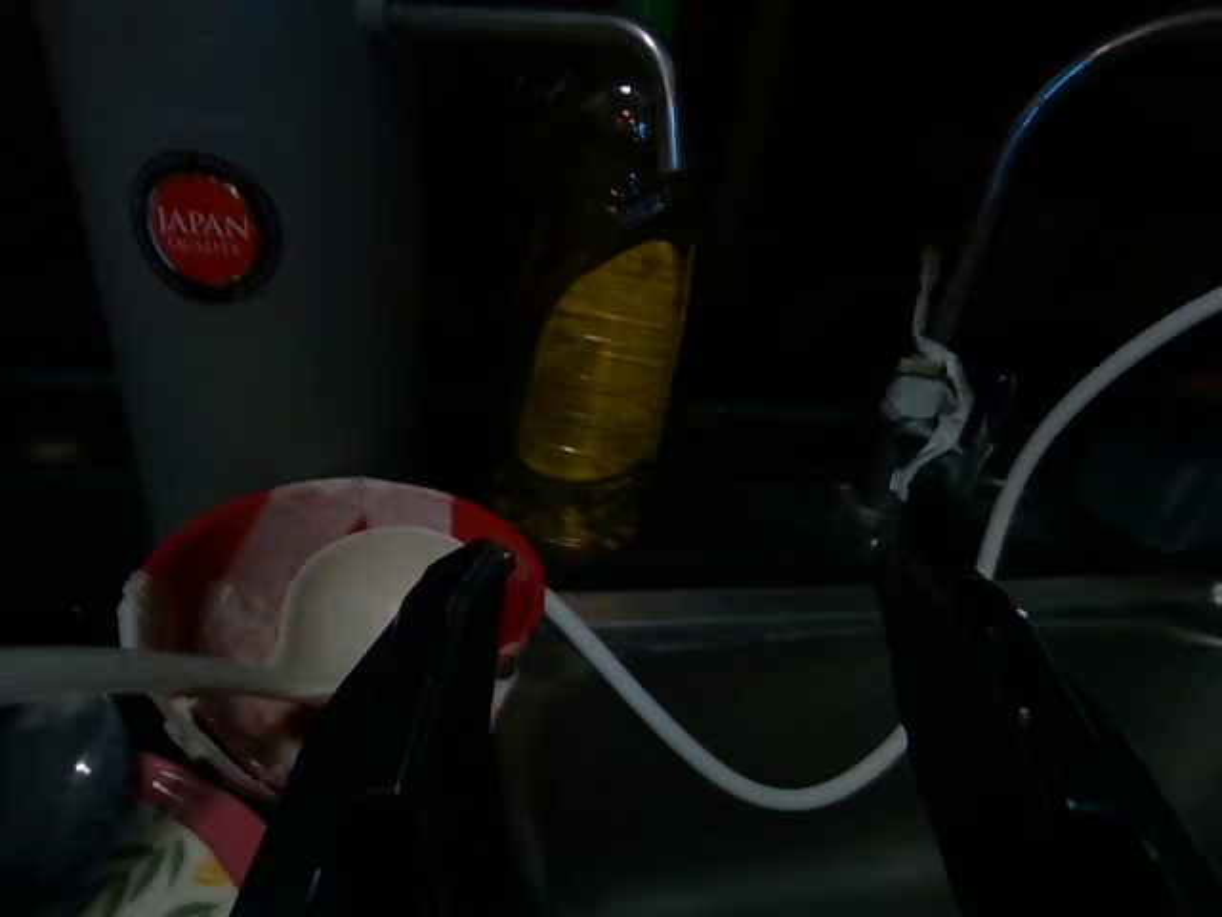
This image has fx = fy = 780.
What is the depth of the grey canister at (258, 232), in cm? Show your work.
Physical size ≈ 11.9 cm
Endpoints: (93, 269), (412, 198)
Apparent size = √((412 − 93)² + (269 − 198)²) = 327 px
Depth = focal length × physical size ÷ apparent size = 780 × 11.9 ÷ 327 = 28.4 cm
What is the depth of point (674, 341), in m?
0.407
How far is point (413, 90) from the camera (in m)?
0.285
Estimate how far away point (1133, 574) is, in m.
0.547
